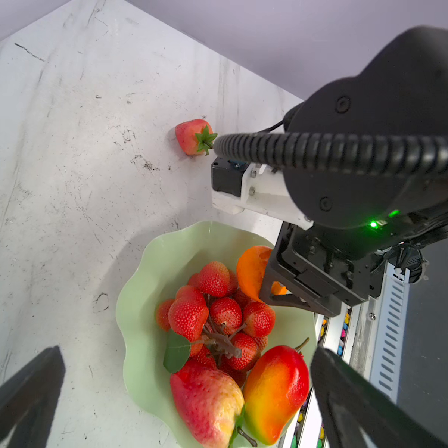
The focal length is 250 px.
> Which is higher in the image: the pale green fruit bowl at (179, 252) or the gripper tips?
The pale green fruit bowl at (179, 252).
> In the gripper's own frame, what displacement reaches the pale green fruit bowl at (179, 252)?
1.0 cm to the left, then 9.3 cm down, then 21.2 cm forward.
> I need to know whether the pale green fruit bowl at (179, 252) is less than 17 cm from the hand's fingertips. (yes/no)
No.
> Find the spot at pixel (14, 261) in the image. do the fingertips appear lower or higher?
Lower.
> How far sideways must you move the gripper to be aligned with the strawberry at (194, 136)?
1.2 cm to the right.
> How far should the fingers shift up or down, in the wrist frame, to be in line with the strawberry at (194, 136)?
1.9 cm up.
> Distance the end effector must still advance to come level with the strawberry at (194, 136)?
36.2 cm.
